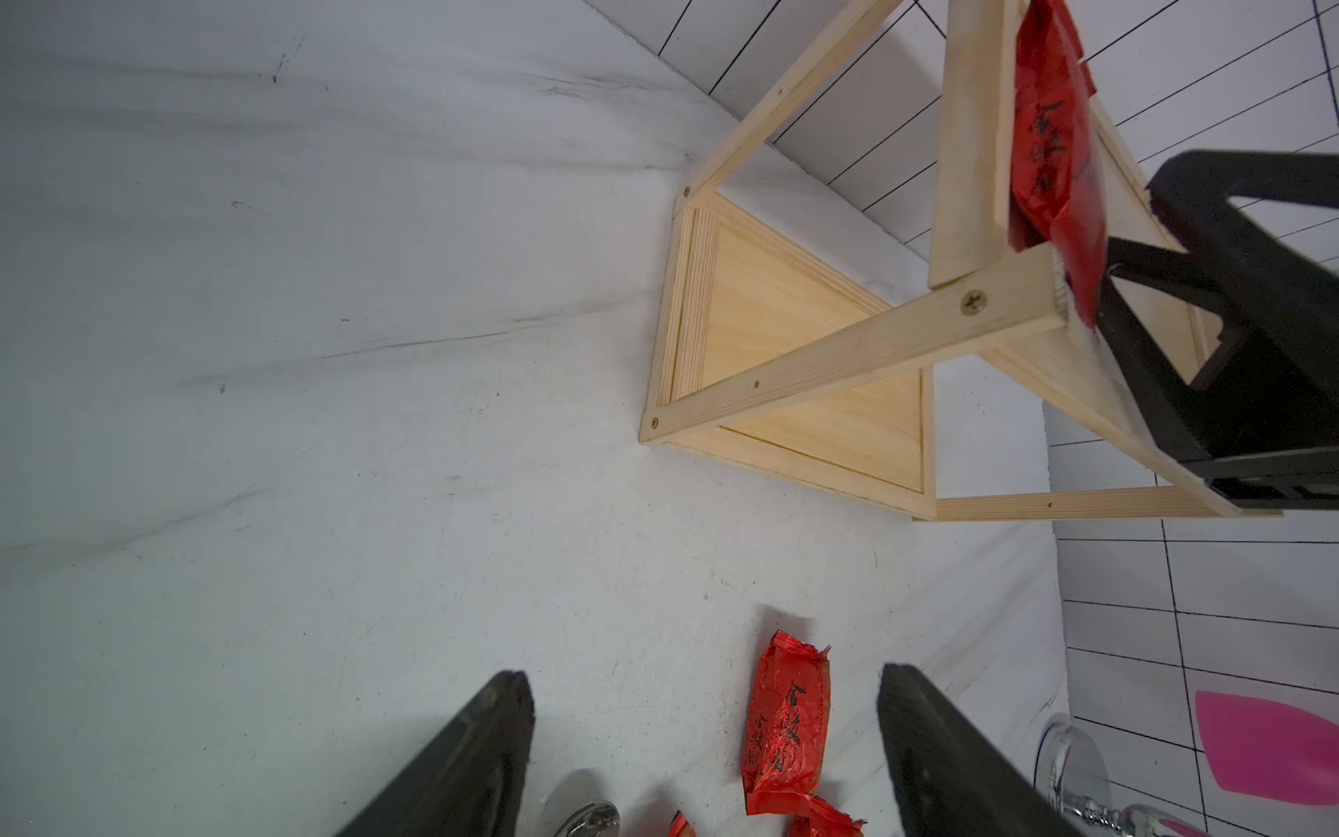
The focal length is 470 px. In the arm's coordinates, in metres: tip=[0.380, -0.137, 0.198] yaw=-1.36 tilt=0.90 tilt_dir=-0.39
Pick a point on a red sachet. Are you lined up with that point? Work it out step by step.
Red sachet: pixel (1057, 169)
Spot straight below the gripper: (485, 599)
Offset right in the image ≈ 0.089 m
Offset up in the image ≈ 0.122 m
Image right, in the arm's axes = (cos(yaw), sin(yaw)) = (cos(-1.36), sin(-1.36)) = (0.209, -0.978)
Image up, in the arm's axes = (-sin(yaw), cos(yaw)) = (0.978, 0.209)
Move = offset right * image right + offset up * image up = 0.089 * (0.209, -0.978) + 0.122 * (0.978, 0.209) = (0.138, -0.062) m
Target = tip + move = (0.380, -0.137) + (0.138, -0.062) = (0.518, -0.199) m
Distance to move = sqrt(0.138^2 + (-0.062)^2) = 0.151 m
Lined up (within 0.02 m)? 0.151 >= 0.02, so no
